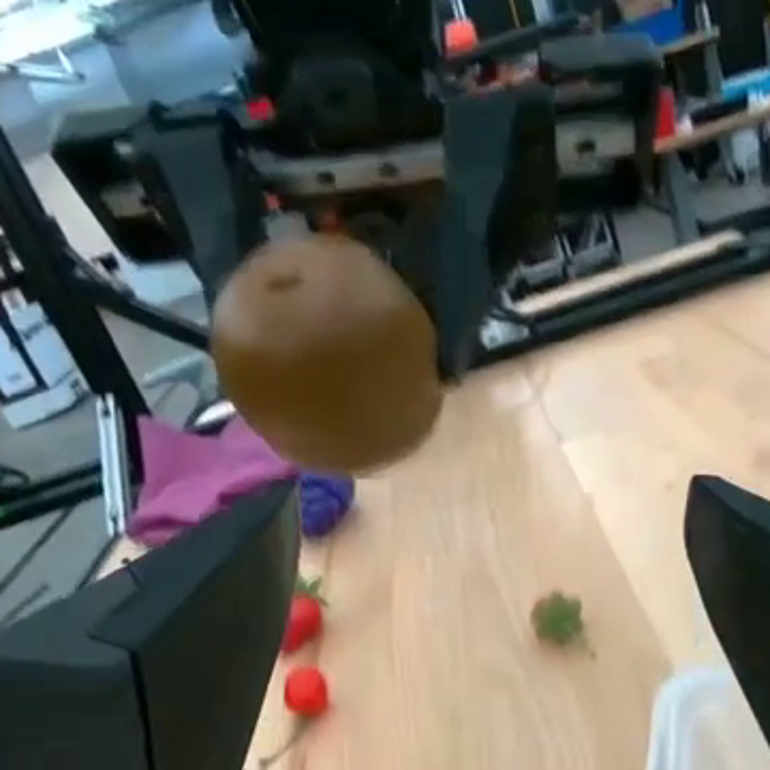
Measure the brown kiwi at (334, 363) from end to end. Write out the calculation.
True span: about 5.8 cm
Endpoints: (248, 256), (407, 454)
Span in the image = sqrt((407 - 248)^2 + (454 - 256)^2) = 254 px
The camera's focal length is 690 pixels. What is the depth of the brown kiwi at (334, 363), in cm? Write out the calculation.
Depth = focal length * true span / span in the image = 690 * 5.8 / 254 = 15.8 cm
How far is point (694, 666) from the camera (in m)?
0.321
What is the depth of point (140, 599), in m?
0.066
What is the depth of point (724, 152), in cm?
389.9
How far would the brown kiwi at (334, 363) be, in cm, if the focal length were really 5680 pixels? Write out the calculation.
Depth = focal length * true span / span in the image = 5680 * 5.8 / 254 = 129.7 cm
